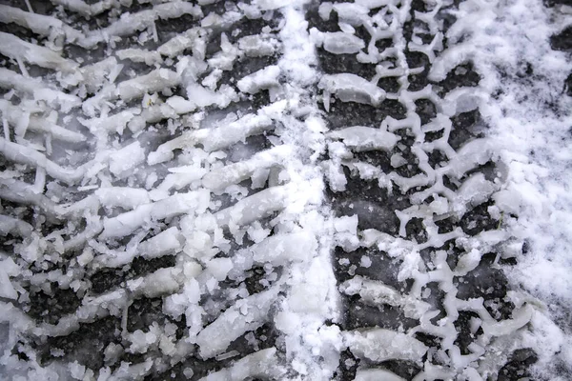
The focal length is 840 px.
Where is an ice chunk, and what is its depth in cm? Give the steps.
Pixel: (155, 212)
Opposite edges: (101, 233), (209, 195)
Span in the image = sqrt((209 - 101)^2 + (233 - 195)^2) = 114 px
Actual span ≈ 12.0 cm
Depth = focal length * actual span / span in the image = 840 * 12.0 / 114 = 88.4 cm
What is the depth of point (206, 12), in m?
1.00
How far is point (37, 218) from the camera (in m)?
0.88
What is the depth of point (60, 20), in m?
0.99
